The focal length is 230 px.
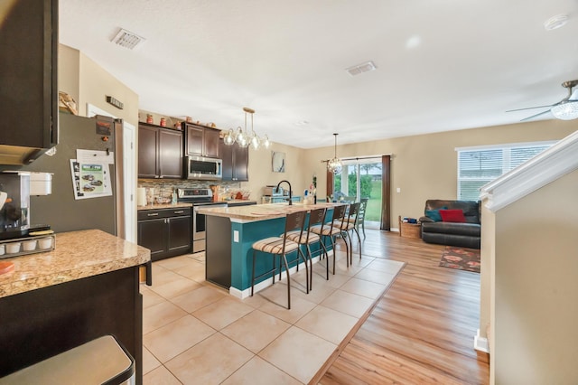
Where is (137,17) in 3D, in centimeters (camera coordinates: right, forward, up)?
(-129, 196, 149)

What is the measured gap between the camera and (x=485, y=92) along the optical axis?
3459 mm

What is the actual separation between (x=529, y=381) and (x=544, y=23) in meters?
2.74

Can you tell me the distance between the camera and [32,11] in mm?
763

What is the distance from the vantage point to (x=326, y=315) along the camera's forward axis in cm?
226

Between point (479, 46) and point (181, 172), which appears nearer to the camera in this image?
point (479, 46)

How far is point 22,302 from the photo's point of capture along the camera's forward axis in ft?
2.70

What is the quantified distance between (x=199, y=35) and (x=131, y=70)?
130cm

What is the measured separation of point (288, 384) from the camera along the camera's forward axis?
4.85ft

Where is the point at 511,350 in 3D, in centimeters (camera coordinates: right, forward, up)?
(97, 100, -68)

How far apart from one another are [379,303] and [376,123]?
12.8 feet

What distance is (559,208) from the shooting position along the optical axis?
3.05 feet

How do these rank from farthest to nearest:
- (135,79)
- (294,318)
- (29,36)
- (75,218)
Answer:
(135,79), (294,318), (75,218), (29,36)

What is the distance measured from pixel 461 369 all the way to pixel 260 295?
1.85 meters

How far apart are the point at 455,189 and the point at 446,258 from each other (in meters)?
2.56

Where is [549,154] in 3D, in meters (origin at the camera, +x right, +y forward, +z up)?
(1.02, 0.90, 0.15)

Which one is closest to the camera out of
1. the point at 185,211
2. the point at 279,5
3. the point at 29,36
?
the point at 29,36

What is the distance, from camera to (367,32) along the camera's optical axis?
6.95 feet

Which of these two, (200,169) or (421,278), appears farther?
(200,169)

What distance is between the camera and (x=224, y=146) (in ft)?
17.7

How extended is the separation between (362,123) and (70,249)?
5.20 meters

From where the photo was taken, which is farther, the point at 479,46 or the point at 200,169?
the point at 200,169

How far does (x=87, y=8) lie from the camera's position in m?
1.86
